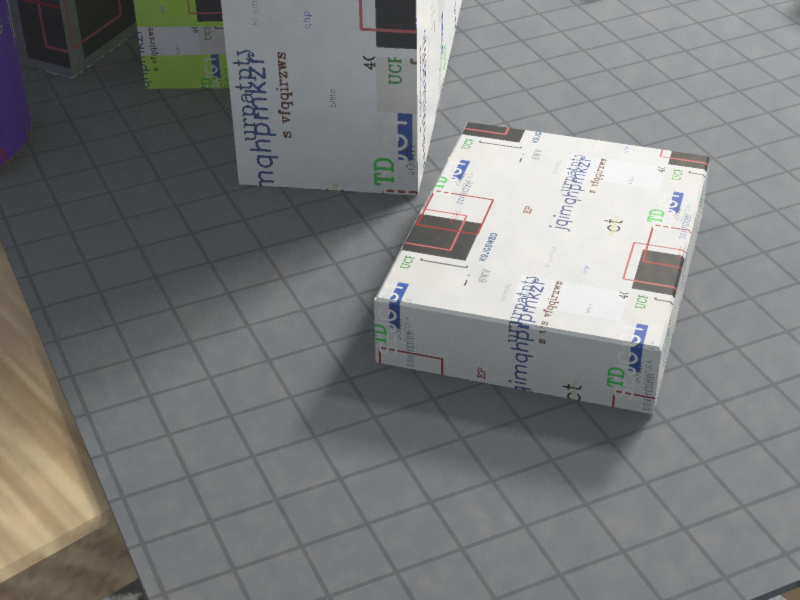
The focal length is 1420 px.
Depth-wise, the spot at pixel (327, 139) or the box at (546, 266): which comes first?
The box at (546, 266).
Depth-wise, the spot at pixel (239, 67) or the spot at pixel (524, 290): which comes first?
The spot at pixel (524, 290).
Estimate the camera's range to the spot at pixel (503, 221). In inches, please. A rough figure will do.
15 inches.
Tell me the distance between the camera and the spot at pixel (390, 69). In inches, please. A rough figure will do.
16 inches.
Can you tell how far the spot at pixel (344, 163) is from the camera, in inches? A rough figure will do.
17 inches.
